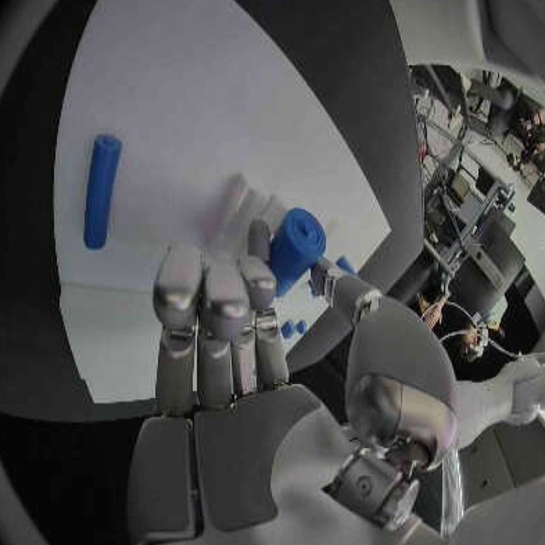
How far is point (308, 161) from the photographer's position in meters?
0.13

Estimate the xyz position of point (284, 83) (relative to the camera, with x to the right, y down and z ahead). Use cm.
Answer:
(0.5, -8.8, 8.8)

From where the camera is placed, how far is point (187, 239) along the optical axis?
0.417 ft

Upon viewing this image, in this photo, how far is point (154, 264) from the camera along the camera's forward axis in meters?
0.12

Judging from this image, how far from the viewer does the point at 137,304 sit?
13.8 cm

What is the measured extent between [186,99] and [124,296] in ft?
0.41

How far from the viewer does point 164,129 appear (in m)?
0.08

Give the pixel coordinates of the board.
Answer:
[211,72]

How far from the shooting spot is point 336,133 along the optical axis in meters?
0.12

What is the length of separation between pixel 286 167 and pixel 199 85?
72 millimetres

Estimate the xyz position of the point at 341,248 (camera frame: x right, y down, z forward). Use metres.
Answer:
(0.088, -0.024, 0.226)

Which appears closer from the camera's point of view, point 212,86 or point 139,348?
point 212,86

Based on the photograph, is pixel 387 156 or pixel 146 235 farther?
pixel 387 156

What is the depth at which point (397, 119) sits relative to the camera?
134 mm

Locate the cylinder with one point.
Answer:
(294, 246)

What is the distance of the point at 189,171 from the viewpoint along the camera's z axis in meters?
0.10

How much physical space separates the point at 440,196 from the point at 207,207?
55.95 inches

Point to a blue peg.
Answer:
(100, 190)

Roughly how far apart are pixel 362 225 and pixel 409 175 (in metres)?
0.10

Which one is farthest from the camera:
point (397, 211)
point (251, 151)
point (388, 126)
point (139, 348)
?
point (397, 211)
